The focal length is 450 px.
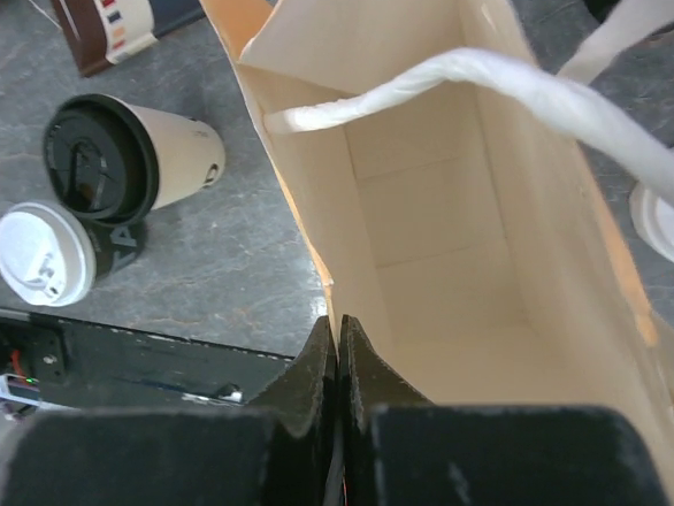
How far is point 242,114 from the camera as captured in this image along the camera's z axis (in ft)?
1.281

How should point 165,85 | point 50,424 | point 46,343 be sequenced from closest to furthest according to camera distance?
point 50,424
point 165,85
point 46,343

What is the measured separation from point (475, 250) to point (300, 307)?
171mm

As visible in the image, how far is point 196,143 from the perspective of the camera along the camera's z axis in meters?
0.359

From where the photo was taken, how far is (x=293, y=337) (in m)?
0.432

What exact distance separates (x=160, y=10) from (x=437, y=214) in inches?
11.43

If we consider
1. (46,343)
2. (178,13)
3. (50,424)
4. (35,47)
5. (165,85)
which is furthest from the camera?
(46,343)

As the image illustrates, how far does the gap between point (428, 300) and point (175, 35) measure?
0.310 m

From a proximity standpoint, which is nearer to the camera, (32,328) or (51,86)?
(51,86)

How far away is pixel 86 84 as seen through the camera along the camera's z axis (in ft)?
1.407

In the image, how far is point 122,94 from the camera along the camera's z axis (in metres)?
0.420

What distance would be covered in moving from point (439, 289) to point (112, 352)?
1.237 feet

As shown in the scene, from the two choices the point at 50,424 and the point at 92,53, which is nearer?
the point at 50,424

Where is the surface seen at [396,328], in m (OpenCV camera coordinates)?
(0.048, 0.061, 0.362)

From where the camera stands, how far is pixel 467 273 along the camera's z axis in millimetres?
341

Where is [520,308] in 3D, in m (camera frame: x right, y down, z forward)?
(0.140, 0.043, 0.338)

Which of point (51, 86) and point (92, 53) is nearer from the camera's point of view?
point (92, 53)

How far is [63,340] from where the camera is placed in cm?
52.1

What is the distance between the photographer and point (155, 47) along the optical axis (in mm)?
398

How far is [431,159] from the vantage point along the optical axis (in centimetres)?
33.0

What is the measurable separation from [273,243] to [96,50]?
0.238 meters

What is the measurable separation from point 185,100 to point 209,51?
0.048 meters

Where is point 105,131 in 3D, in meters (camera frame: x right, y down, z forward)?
(-0.144, -0.076, 0.283)
